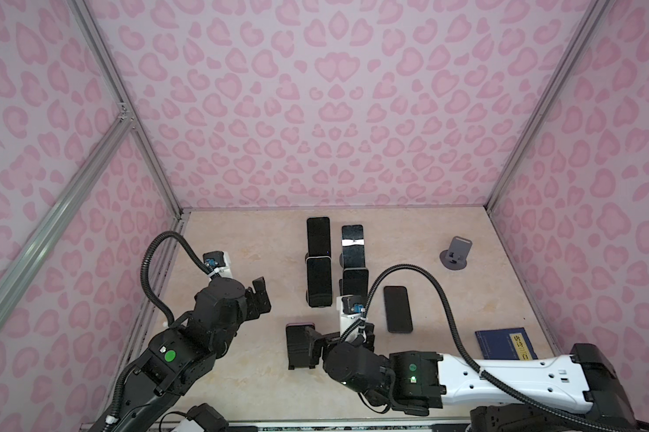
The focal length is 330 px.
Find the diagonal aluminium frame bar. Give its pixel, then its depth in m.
(121, 124), 0.892 m
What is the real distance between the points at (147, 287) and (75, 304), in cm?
46.2
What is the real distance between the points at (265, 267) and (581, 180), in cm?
91.8
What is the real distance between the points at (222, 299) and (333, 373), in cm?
20.1
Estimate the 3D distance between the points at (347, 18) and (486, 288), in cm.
86.1
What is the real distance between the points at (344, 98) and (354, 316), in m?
0.65
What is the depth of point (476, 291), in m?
1.02
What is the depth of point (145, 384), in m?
0.44
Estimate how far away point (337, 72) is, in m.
0.90
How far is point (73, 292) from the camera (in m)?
0.76
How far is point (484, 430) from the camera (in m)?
0.64
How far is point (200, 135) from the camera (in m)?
1.03
